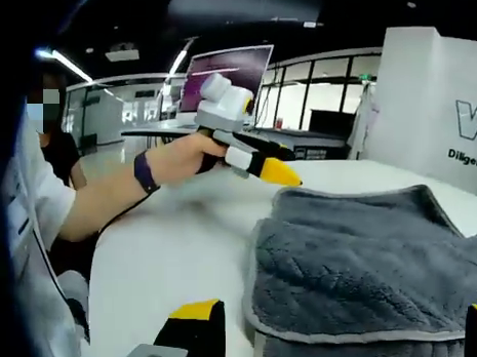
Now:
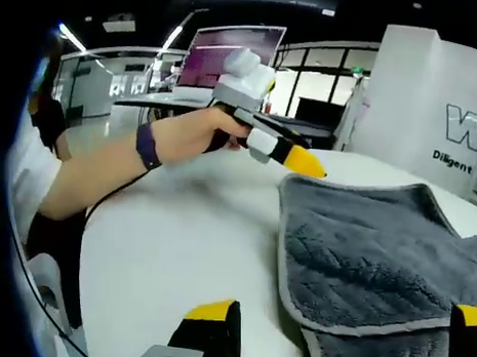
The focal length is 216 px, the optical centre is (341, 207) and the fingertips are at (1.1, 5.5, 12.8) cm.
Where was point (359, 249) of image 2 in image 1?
[325, 257]
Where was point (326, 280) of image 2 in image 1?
[289, 288]
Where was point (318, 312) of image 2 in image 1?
[273, 317]
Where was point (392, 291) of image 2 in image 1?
[355, 300]
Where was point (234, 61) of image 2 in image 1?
[208, 86]
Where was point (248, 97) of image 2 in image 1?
[225, 119]
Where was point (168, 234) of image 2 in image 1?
[164, 249]
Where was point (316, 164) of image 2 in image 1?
[291, 174]
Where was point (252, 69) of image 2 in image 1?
[224, 92]
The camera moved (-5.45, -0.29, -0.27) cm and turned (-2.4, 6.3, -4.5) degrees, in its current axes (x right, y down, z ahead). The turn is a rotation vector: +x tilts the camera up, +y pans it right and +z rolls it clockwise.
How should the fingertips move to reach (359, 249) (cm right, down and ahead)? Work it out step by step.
Match in image 1: (325, 257)
Lens distortion: small
Without the rotation = (325, 257) rotated by (2.4, -6.3, 4.5) degrees = (298, 246)
Shift in x = 298 − 359 = -61 px
Pixels from centre = 298 − 341 = -43 px
Depth = (focal length × move right − pixels from centre × move ahead) ÷ shift = (216 × (-5.45) − (-43) × (-0.27)) ÷ (-61) = (-1177.2 − 11.61) ÷ (-61) = -1188.81 ÷ (-61) = 19.5 cm
Right of the camera = (x − centre x) × depth ÷ focal length = (359 − 341) × 19.5 ÷ 216 = 1.6 cm
Down from the camera = (y − centre y) × depth ÷ focal length = (249 − 207) × 19.5 ÷ 216 = 3.8 cm
Offset = (right, down, depth) − fingertips = (1.6, 3.8, 19.5) − (1.1, 5.5, 12.8) = (0.5, -1.7, 6.7) cm
Is that point where the fingertips would close? no
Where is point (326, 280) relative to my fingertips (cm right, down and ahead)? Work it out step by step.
Match in image 1: (289, 288)
Lens distortion: small
Without the rotation = (289, 288) rotated by (2.4, -6.3, 4.5) degrees = (258, 275)
Shift in x = 258 − 326 = -68 px
Pixels from centre = 258 − 341 = -83 px
Depth = (focal length × move right − pixels from centre × move ahead) ÷ shift = (216 × (-5.45) − (-83) × (-0.27)) ÷ (-68) = (-1177.2 − 22.41) ÷ (-68) = -1199.61 ÷ (-68) = 17.6 cm
Right of the camera ≈ -1.3 cm
Down from the camera ≈ 6.2 cm
Offset = (right, down, depth) − fingertips = (-1.3, 6.2, 17.6) − (1.1, 5.5, 12.8) = (-2.4, 0.7, 4.8) cm
Is that point where the fingertips would close? no
